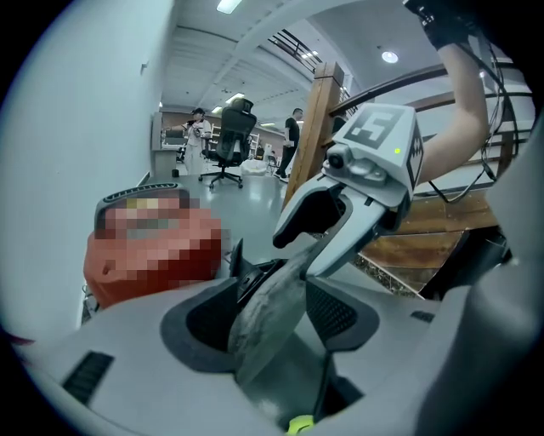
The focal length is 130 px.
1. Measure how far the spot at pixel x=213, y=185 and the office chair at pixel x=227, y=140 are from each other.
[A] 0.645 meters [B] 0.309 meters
A
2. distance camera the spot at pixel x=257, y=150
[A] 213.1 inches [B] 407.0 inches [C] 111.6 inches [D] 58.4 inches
A
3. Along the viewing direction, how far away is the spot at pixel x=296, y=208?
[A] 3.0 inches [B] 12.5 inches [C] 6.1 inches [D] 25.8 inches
C
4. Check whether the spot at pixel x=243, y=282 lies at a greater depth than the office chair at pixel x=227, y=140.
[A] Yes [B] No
B
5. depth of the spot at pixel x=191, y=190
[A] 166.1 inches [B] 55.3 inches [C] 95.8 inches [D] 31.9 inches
B
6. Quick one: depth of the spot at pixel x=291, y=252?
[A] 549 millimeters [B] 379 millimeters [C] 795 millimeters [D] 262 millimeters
C
